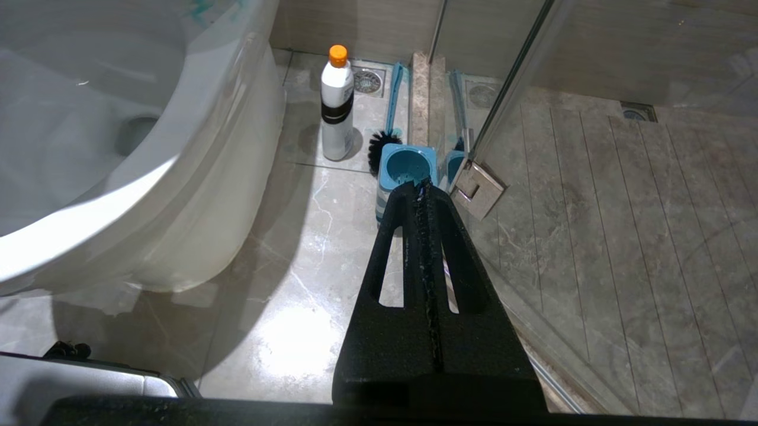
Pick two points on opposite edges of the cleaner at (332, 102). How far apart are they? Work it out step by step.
True span ≈ 6.0 cm
Edge pixels: (321, 102), (352, 103)
Span in the image = √((352 − 321)² + (103 − 102)²) = 31 px
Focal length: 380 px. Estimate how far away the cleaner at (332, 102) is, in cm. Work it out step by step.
Depth = focal length × true span / span in the image = 380 × 6.0 / 31 = 73.5 cm
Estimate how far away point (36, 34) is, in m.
0.532
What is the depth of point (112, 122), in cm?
62.2
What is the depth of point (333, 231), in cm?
79.4
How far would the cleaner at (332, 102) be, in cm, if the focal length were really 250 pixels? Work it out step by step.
Depth = focal length × true span / span in the image = 250 × 6.0 / 31 = 48.4 cm
